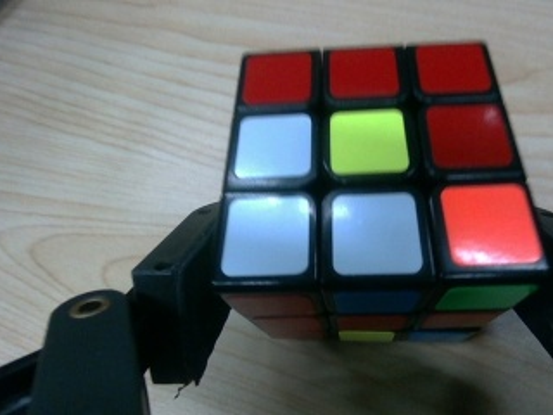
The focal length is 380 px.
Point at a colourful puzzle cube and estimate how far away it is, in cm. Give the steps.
Position in the image: (381, 249)
Edge pixels: (223, 191), (527, 191)
Apparent size = 527 - 223 = 304 px
Actual size ~ 5.3 cm
Distance = focal length * actual size / apparent size = 380 * 5.3 / 304 = 6.6 cm
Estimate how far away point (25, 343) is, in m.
0.115
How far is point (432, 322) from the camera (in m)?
0.077
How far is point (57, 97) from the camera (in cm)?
16.4
